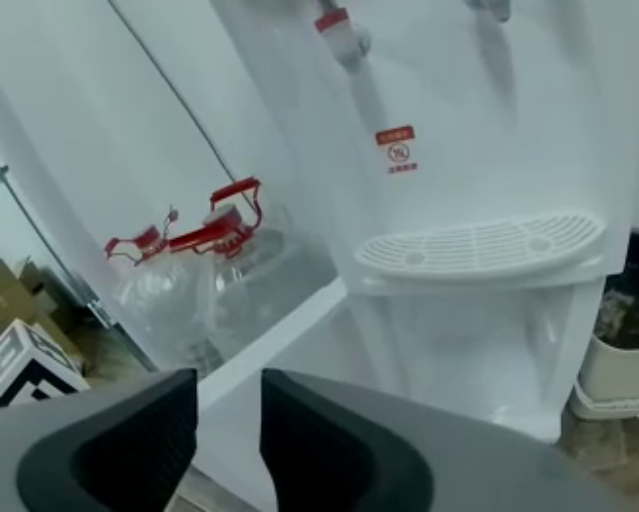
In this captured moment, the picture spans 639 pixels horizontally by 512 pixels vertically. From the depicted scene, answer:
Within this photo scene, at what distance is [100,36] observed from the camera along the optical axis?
43.4 cm

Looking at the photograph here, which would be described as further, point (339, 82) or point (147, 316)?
point (147, 316)

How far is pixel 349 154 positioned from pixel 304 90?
0.07 meters

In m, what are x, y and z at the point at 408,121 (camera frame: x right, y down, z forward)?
(0.082, -0.115, 0.250)

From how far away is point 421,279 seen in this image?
0.30 m

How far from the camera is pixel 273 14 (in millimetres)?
199

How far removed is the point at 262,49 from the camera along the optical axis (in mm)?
216

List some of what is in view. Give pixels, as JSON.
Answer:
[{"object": "white water dispenser", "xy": [435, 28]}, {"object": "white bin", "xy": [638, 331]}, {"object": "door panel", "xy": [250, 427]}]

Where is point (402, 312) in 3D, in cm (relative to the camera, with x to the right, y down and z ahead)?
(11.7, 7.9, 42.5)

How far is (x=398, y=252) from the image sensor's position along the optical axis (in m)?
0.30

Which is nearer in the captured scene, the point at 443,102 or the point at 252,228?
the point at 443,102

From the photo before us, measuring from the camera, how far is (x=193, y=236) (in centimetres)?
36.6

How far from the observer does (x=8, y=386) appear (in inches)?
5.09

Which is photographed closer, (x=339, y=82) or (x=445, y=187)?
(x=339, y=82)

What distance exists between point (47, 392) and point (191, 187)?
1.876 ft

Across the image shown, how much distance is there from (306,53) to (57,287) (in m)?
2.04

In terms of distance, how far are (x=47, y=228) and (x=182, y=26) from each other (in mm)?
527

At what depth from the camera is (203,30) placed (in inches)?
16.39
